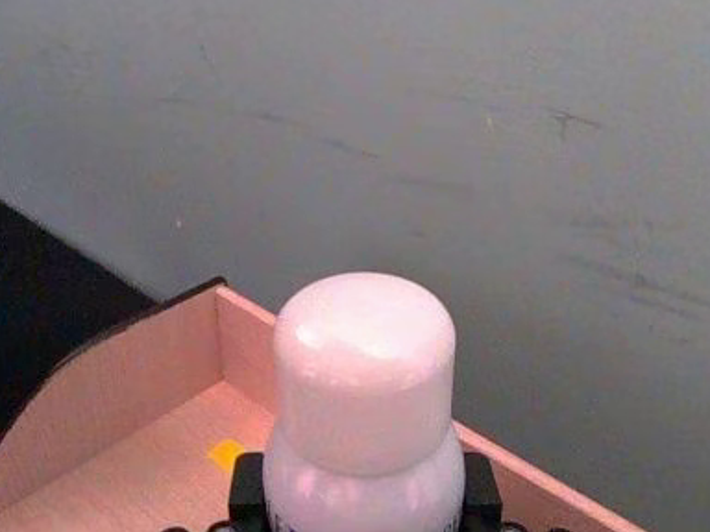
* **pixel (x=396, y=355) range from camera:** 4.8 inches
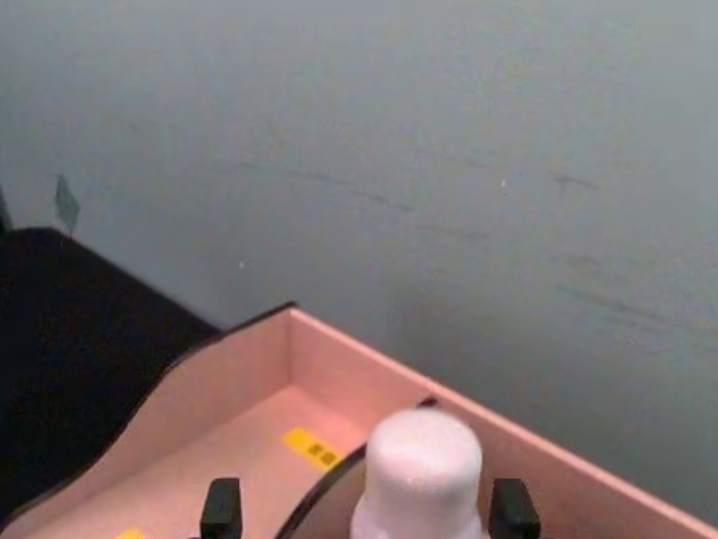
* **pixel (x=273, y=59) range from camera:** 17.5 inches
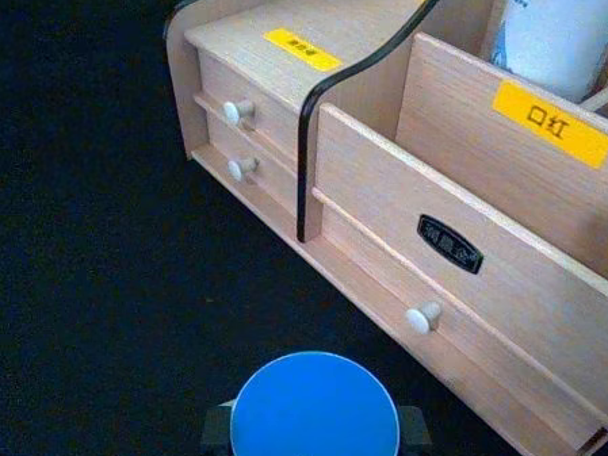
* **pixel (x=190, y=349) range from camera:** 9.9 inches
